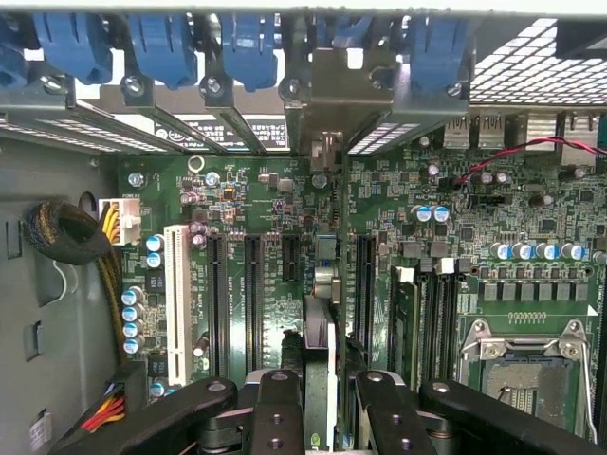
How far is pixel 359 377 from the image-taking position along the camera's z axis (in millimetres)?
107

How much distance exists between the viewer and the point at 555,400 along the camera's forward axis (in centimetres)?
21.5

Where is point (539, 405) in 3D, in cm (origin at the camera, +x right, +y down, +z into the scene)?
(13.8, 10.1, 21.5)

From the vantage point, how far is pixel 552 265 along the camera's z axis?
210 mm

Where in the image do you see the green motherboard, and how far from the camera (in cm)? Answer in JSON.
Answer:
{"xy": [398, 217], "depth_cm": 20.6}

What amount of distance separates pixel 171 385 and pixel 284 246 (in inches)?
3.81

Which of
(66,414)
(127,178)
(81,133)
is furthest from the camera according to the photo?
(127,178)

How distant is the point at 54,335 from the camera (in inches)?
6.42

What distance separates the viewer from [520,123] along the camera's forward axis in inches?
7.10

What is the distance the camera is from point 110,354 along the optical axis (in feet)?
0.674

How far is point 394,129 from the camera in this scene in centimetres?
12.1

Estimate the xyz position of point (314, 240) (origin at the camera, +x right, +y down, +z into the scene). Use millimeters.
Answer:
(6, 5, 206)

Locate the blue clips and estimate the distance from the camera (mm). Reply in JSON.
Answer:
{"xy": [249, 48], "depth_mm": 80}

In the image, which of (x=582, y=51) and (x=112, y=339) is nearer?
(x=582, y=51)

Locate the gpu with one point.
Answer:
(321, 333)

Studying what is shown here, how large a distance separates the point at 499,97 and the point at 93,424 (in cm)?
23.2

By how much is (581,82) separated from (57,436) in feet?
0.839

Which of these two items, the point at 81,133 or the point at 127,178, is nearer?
the point at 81,133

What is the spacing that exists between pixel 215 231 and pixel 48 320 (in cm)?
8.6

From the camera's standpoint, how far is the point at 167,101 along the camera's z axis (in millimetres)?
100
